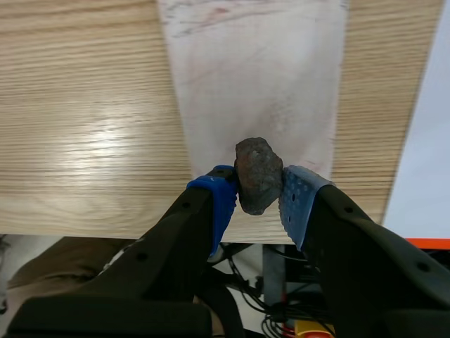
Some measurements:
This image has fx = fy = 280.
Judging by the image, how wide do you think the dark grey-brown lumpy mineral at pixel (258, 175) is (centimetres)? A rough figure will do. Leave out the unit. 2
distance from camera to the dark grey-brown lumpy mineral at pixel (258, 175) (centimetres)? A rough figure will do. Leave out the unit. 13
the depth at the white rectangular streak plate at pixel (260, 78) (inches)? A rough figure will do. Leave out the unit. 4
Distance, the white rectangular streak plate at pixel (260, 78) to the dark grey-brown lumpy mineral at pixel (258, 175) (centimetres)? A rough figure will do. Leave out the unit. 4
